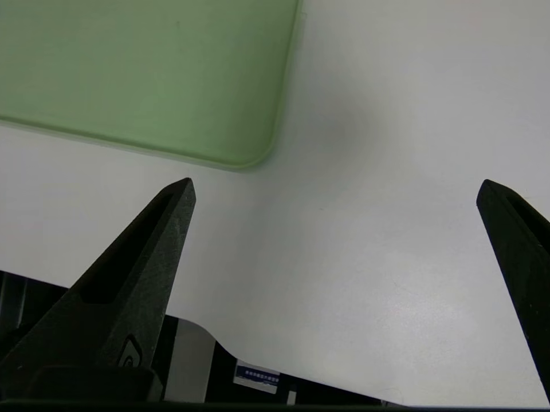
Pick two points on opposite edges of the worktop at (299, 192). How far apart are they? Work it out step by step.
Real size ~ 29.3 cm
Endpoints: (299, 36), (299, 376)
Size in pixels = 376 - 36 = 340 px
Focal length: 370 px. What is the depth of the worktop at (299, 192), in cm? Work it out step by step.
Depth = focal length * real size / size in pixels = 370 * 29.3 / 340 = 31.9 cm
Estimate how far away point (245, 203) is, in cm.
32.6
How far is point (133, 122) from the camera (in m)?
0.335
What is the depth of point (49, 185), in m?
0.351
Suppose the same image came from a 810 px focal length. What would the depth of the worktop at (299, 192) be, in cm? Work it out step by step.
Depth = focal length * real size / size in pixels = 810 * 29.3 / 340 = 69.8 cm
